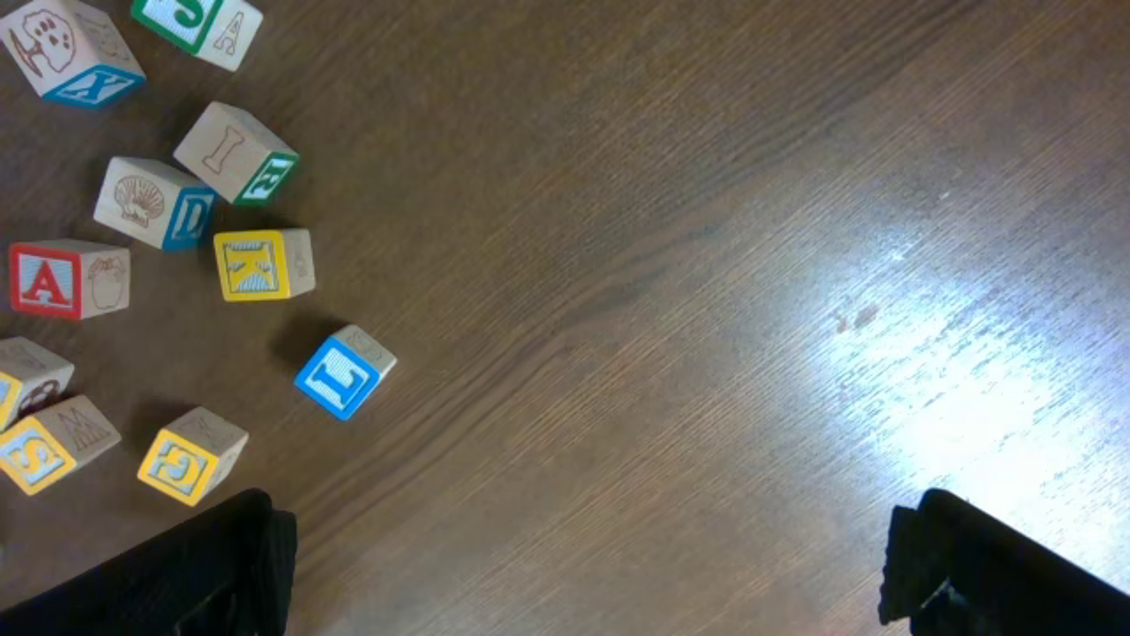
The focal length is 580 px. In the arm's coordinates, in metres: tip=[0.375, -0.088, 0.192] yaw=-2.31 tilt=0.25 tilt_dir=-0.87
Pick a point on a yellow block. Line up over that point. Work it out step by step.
Yellow block: pixel (179, 467)
Spot straight below the gripper: (548, 312)
Offset right in the picture ≈ -0.177 m
Offset up in the picture ≈ -0.070 m
Picture right, in the arm's axes = (cos(yaw), sin(yaw)) = (cos(-2.31), sin(-2.31)) = (-0.674, -0.739)
Picture up, in the arm's axes = (-sin(yaw), cos(yaw)) = (0.739, -0.674)
Move = offset right · picture right + offset up · picture up = -0.177 · (-0.674, -0.739) + (-0.070) · (0.739, -0.674) = (0.068, 0.178) m
Target = tip + move = (0.375, -0.088) + (0.068, 0.178) = (0.443, 0.090) m
Distance to move = √(0.068² + 0.178²) = 0.191 m
Lined up already (within 0.02 m)? 0.191 ≥ 0.02, so no
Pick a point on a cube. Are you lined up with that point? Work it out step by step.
Cube: pixel (350, 363)
Spot straight below the gripper: (548, 312)
Offset right in the picture ≈ -0.091 m
Offset up in the picture ≈ -0.018 m
Picture right, in the arm's axes = (cos(yaw), sin(yaw)) = (cos(-2.31), sin(-2.31)) = (-0.674, -0.739)
Picture up, in the arm's axes = (-sin(yaw), cos(yaw)) = (0.739, -0.674)
Move = offset right · picture right + offset up · picture up = -0.091 · (-0.674, -0.739) + (-0.018) · (0.739, -0.674) = (0.048, 0.079) m
Target = tip + move = (0.375, -0.088) + (0.048, 0.079) = (0.423, -0.009) m
Distance to move = √(0.048² + 0.079²) = 0.092 m
Lined up (within 0.02 m)? 0.092 ≥ 0.02, so no
